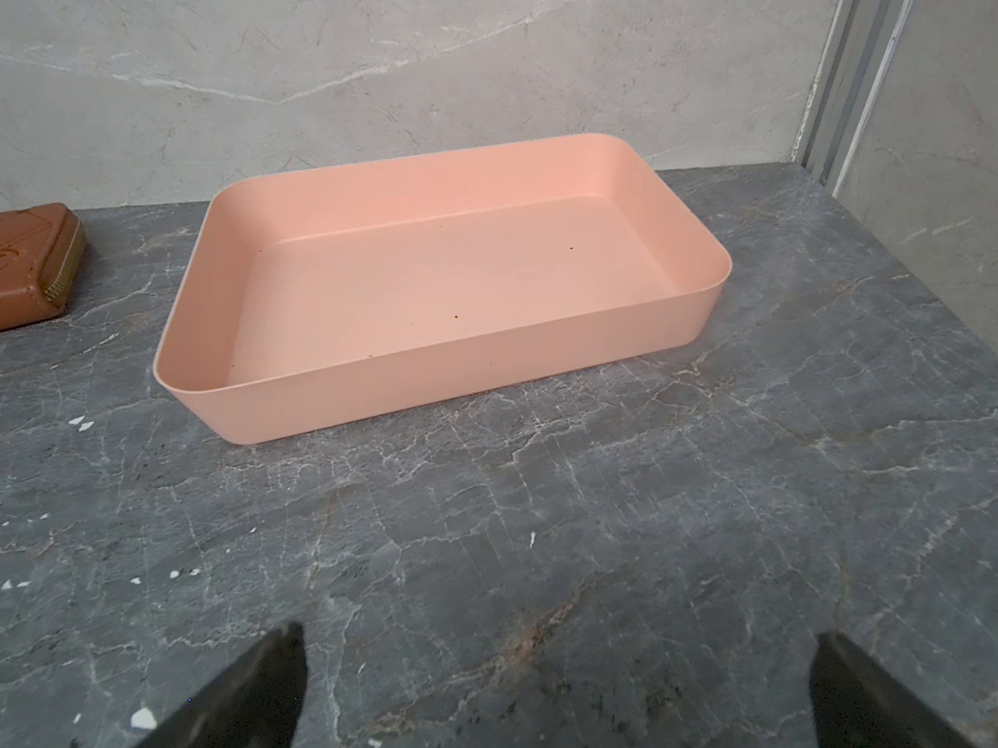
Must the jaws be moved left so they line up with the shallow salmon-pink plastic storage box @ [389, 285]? yes
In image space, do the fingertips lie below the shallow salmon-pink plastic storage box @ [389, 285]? Yes.
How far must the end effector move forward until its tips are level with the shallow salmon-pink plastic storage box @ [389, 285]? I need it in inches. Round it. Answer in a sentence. Only counting the approach direction, the shallow salmon-pink plastic storage box @ [389, 285] is forward of the fingertip plane by 10 inches.
